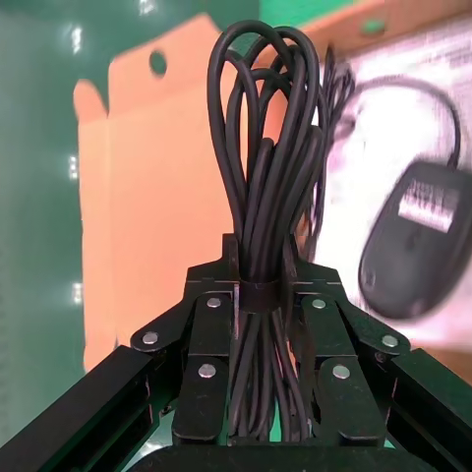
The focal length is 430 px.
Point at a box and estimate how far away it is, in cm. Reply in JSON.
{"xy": [155, 208], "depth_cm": 39.4}
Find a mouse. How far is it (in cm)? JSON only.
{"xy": [418, 248], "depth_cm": 26.5}
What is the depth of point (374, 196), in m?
0.292
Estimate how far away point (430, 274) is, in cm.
26.1
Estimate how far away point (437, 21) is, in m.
0.259
